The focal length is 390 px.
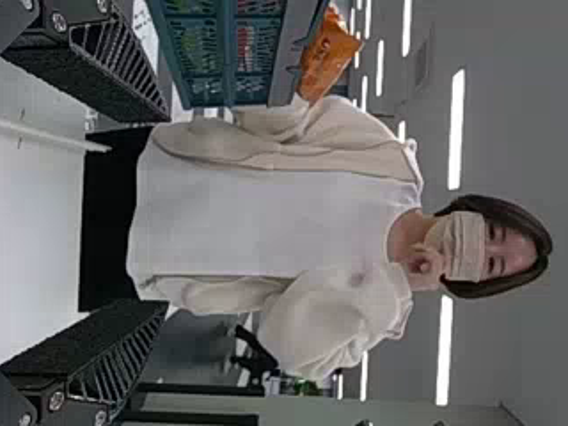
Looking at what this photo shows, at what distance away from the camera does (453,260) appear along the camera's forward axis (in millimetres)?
695

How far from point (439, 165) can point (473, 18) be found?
1.605 m

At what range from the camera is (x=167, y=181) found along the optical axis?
0.731 meters

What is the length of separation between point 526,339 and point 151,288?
9.134 ft

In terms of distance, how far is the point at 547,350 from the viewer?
236.5 cm

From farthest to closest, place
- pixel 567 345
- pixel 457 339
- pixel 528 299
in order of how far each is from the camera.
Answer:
pixel 457 339 > pixel 528 299 > pixel 567 345

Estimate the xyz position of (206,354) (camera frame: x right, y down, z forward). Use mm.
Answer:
(-913, 1683, 4627)

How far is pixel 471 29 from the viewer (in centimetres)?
381.1

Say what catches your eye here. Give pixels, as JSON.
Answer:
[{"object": "crate", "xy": [231, 45]}]

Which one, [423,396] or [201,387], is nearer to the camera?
[201,387]

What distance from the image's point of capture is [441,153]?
448.1 centimetres

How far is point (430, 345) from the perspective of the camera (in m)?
4.507

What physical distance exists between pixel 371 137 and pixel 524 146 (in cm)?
258.9

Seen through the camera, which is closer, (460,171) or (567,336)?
(567,336)

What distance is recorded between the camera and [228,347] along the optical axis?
19.565 feet

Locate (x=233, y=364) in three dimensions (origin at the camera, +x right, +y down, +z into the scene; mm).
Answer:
(-832, 2527, 6441)

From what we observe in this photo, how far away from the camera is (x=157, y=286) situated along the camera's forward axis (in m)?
0.743

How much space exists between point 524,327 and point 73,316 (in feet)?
9.634
